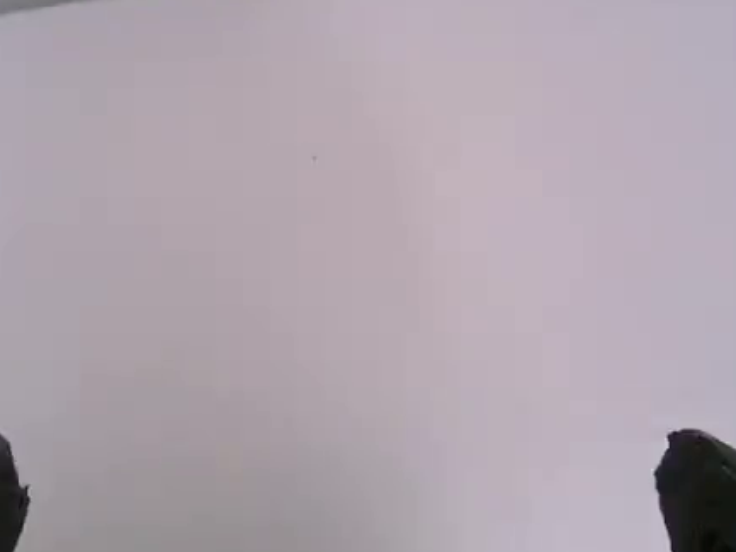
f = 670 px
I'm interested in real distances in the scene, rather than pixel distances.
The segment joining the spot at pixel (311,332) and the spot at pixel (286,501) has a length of 0.053 metres.
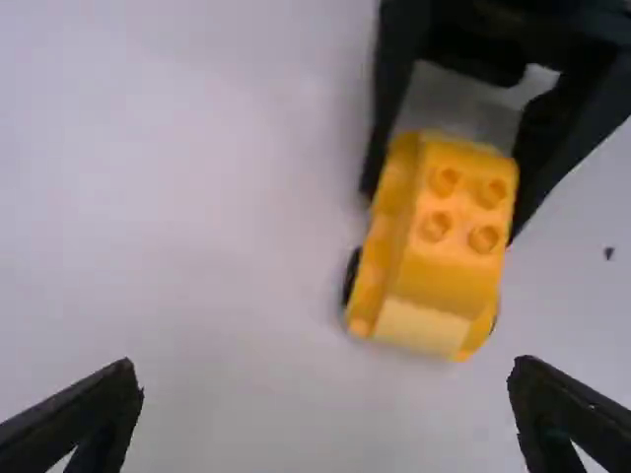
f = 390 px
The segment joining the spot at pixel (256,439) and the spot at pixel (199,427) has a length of 0.025 metres.
